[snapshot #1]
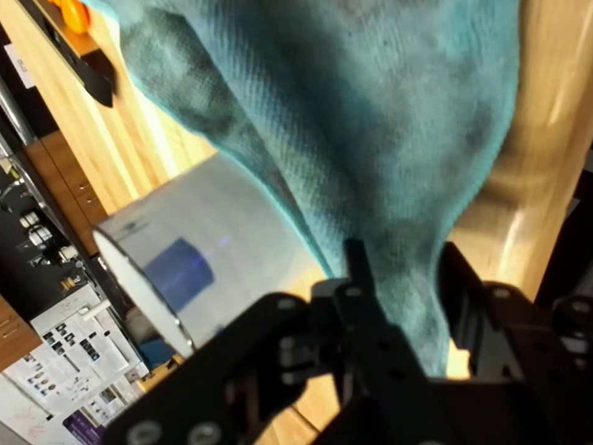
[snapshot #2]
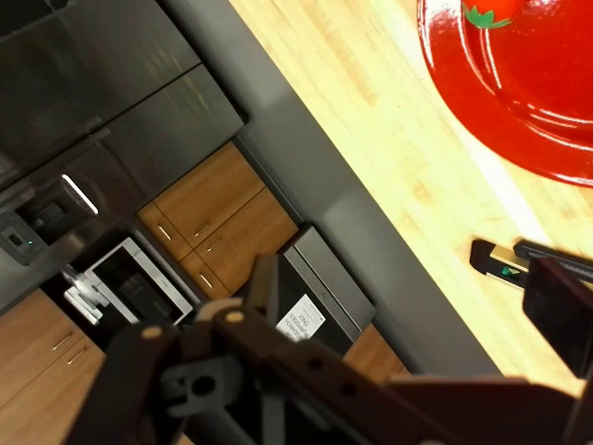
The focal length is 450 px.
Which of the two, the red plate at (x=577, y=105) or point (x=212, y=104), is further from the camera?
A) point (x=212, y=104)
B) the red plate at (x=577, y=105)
A
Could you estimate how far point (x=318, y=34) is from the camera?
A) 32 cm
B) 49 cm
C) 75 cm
B
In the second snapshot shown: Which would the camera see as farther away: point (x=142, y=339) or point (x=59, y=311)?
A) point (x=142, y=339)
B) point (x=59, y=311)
B
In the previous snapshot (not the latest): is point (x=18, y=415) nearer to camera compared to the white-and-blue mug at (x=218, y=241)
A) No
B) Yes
A
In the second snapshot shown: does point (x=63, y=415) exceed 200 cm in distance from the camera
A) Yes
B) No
A
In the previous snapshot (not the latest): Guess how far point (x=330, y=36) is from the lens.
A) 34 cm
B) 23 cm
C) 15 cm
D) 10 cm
C
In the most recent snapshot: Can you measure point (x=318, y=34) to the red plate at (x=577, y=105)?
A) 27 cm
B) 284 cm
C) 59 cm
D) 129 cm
A
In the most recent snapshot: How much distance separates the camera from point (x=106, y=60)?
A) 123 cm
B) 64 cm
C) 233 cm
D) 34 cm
C
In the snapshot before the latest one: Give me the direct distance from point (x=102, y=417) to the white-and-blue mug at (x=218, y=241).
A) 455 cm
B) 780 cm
A
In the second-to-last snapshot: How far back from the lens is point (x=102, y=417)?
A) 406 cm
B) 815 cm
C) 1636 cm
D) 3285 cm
A
